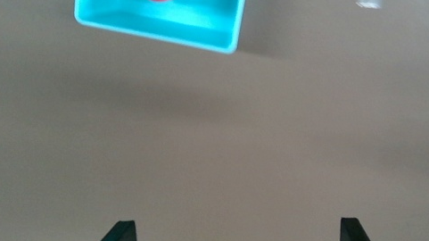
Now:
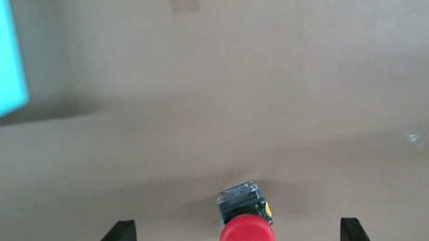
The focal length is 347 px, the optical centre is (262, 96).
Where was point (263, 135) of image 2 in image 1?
[385, 113]
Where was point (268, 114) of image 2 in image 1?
[394, 99]
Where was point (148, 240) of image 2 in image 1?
[276, 158]
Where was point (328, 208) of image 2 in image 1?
[408, 180]
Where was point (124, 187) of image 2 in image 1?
[274, 117]
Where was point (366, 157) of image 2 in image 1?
out of view
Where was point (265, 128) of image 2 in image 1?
[388, 109]
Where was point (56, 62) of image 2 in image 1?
[263, 13]
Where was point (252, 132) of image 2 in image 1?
[378, 108]
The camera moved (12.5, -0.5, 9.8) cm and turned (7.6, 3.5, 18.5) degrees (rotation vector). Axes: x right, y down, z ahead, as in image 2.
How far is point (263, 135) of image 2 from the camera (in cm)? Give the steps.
Same point in image 1: (385, 113)
Lens distortion: small
Corrected for the turn = (385, 113) rotated by (-7.6, -3.5, -18.5) degrees = (369, 122)
Disparity in x = 369 − 263 = 106 px
Pixels from centre = 369 − 262 = 107 px
Depth = (focal length × move right − pixels from centre × move ahead) / disparity = (347 × 12.5 − 107 × 9.8) / 106 = (4337.5 − 1048.6) / 106 = 3288.9 / 106 = 31.0 cm
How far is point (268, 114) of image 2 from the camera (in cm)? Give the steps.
Same point in image 1: (394, 99)
Lens distortion: small
Corrected for the turn = (394, 99) rotated by (-7.6, -3.5, -18.5) degrees = (372, 106)
Disparity in x = 372 − 268 = 104 px
Pixels from centre = 372 − 262 = 110 px
Depth = (focal length × move right − pixels from centre × move ahead) / disparity = (347 × 12.5 − 110 × 9.8) / 104 = (4337.5 − 1078) / 104 = 3259.5 / 104 = 31.3 cm
